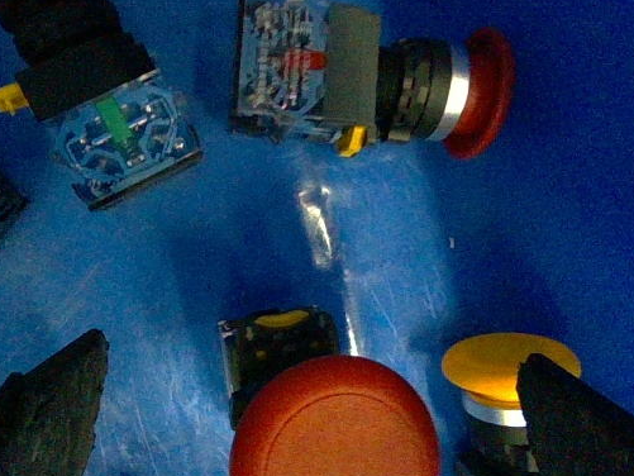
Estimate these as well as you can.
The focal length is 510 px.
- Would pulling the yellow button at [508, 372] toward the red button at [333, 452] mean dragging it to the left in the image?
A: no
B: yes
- B
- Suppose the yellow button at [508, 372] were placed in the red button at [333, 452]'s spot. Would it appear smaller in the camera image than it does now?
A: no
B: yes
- A
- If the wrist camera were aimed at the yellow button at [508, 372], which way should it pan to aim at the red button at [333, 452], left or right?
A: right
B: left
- B
